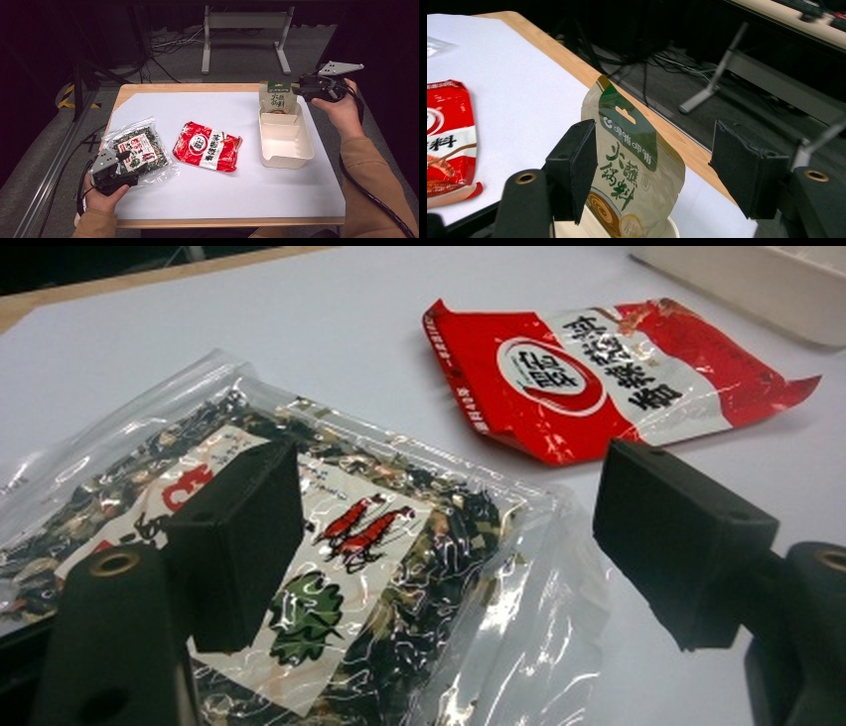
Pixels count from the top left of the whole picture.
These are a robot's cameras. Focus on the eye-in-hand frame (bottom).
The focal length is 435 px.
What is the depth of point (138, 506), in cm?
18.8
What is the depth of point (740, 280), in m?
0.354
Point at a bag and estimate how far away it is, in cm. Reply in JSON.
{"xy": [328, 576], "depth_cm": 16.9}
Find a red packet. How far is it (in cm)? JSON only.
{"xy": [609, 375], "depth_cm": 28.5}
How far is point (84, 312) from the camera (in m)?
0.318
